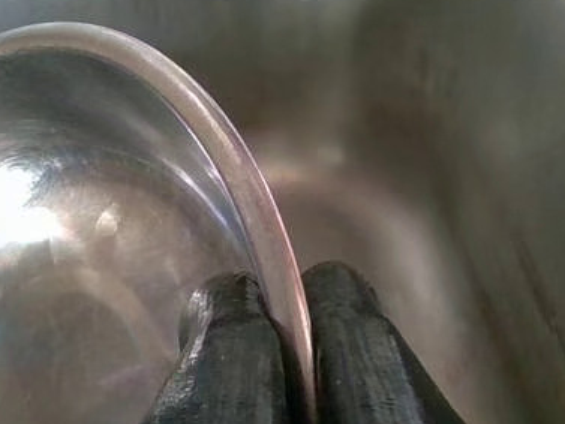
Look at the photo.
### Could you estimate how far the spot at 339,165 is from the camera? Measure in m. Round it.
0.30 metres from the camera.

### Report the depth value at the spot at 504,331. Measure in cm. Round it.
Around 22 centimetres.

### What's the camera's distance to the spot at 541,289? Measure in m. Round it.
I'd say 0.19 metres.

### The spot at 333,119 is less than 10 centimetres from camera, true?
No

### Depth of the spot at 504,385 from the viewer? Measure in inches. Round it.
About 9 inches.

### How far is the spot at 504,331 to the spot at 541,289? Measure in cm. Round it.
I'd say 3 centimetres.

